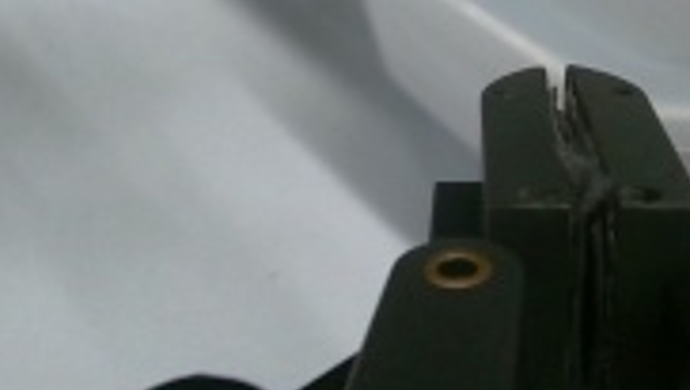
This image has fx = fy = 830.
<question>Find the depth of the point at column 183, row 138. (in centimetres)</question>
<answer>~26.4 cm</answer>
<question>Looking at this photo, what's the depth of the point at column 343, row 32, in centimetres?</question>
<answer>~27.5 cm</answer>
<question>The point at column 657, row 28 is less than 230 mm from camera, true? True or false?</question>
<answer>true</answer>
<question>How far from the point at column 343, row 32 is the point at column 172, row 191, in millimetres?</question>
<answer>~75 mm</answer>
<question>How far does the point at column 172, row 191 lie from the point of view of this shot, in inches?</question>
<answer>~9.9 in</answer>
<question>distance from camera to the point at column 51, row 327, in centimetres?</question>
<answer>~23.7 cm</answer>
